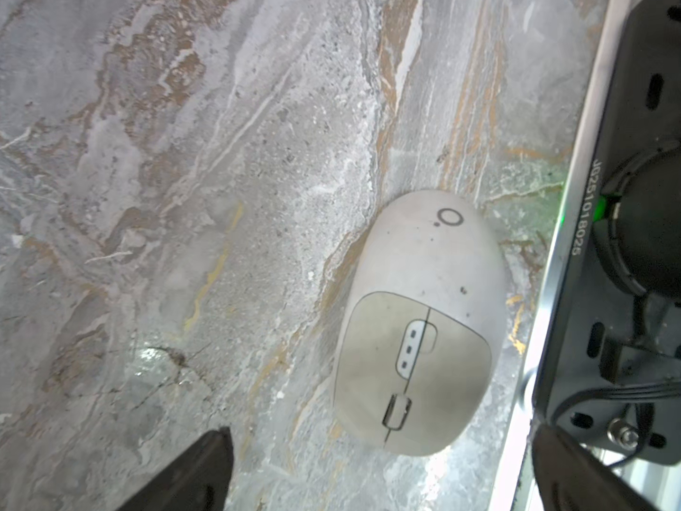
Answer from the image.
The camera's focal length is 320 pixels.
- Tell me if the white mouse would slide into a 10cm opening without touching the sides. True or false?
- True.
